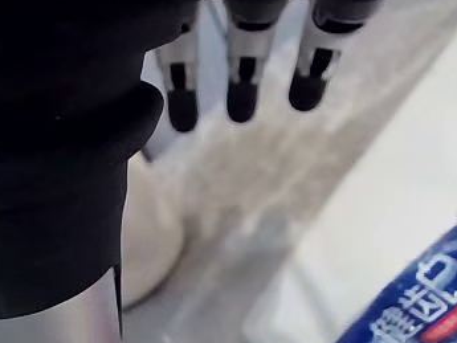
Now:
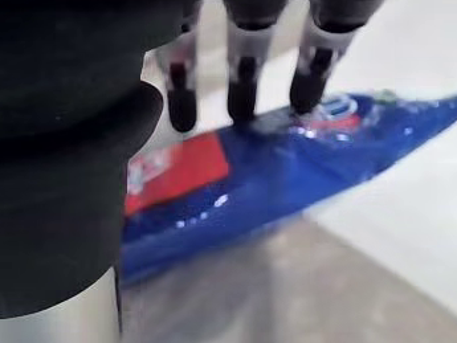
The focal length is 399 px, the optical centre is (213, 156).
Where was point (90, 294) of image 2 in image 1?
on the gripper
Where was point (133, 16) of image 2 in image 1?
on the gripper
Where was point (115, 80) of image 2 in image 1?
on the gripper
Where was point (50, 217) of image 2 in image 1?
on the gripper
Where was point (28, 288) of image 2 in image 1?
on the gripper
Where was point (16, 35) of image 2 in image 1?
on the gripper
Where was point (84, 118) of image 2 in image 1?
on the gripper
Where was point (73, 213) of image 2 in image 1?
on the gripper
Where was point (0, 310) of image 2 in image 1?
on the gripper
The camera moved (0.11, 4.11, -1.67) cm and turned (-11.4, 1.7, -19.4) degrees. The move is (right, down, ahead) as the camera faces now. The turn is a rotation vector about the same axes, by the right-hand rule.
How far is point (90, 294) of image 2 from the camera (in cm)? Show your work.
Match in image 1: it moves with the camera, so can't triangulate
Depth ≈ 6.6 cm
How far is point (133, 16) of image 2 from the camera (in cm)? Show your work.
Match in image 1: it moves with the camera, so can't triangulate
Depth ≈ 4.9 cm
